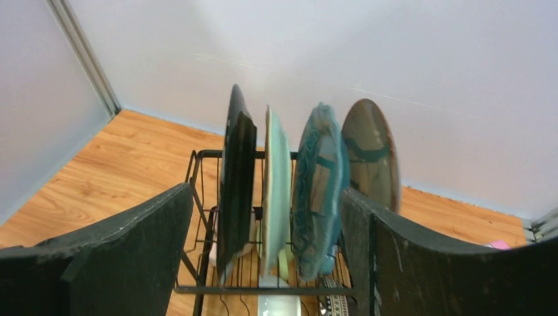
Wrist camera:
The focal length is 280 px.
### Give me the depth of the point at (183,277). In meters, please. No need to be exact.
About 0.55 meters.

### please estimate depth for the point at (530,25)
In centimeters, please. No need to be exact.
About 41 centimeters from the camera.

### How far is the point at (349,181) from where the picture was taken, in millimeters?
The depth is 276 millimeters.

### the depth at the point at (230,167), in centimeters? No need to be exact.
Estimated at 25 centimeters.

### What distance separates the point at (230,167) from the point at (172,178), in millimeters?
~499 millimeters

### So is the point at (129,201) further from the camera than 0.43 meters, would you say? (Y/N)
Y

